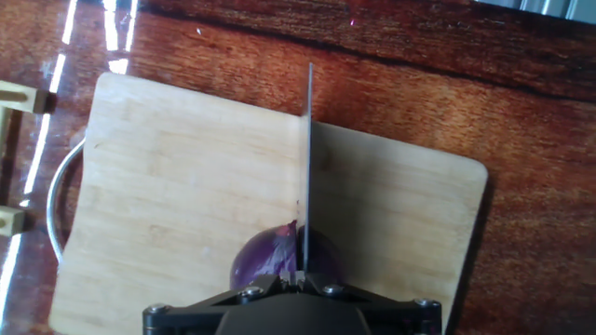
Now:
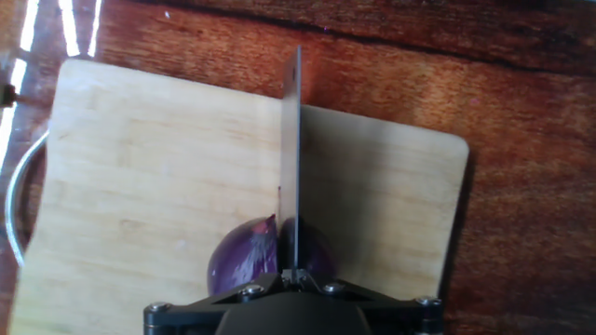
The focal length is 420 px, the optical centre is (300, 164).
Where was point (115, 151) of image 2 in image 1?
[147, 161]
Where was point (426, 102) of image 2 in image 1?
[446, 125]
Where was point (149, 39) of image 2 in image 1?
[181, 54]
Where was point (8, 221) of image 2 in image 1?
[49, 219]
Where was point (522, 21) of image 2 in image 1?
[550, 47]
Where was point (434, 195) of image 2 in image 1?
[450, 218]
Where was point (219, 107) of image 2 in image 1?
[245, 123]
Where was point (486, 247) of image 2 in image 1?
[500, 270]
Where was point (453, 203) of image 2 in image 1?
[468, 226]
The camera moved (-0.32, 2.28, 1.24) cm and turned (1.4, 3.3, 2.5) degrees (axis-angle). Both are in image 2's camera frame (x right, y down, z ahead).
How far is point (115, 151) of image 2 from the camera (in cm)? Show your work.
In image 1: (147, 161)
Lens distortion: small
Corrected for the turn = (147, 161) rotated by (-1.4, -3.3, -2.5) degrees = (119, 179)
Parallax in y = 179 − 151 = 28 px
Pixels from centre = 179 − 164 = 15 px
Depth = (focal length × move down − pixels from centre × move ahead) ÷ parallax = (420 × 2.28 − 15 × 1.24) ÷ 28 = (957.6 − 18.6) ÷ 28 = 939 ÷ 28 = 33.5 cm
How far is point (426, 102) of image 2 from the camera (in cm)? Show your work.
In image 1: (446, 125)
Lens distortion: small
Corrected for the turn = (446, 125) rotated by (-1.4, -3.3, -2.5) degrees = (418, 130)
Parallax in y = 130 − 102 = 28 px
Pixels from centre = 130 − 164 = -34 px
Depth = (focal length × move down − pixels from centre × move ahead) ÷ parallax = (420 × 2.28 − (-34) × 1.24) ÷ 28 = (957.6 − (-42.16)) ÷ 28 = 999.76 ÷ 28 = 35.7 cm
